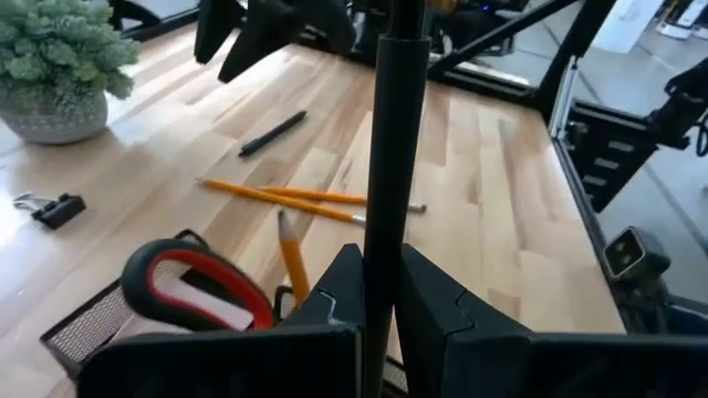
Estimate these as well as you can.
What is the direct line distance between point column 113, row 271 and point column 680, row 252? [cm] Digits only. 252
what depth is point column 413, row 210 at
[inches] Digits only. 16
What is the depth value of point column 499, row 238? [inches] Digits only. 16
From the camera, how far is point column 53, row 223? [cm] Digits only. 30
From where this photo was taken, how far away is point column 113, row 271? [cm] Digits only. 28
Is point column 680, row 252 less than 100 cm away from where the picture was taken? No
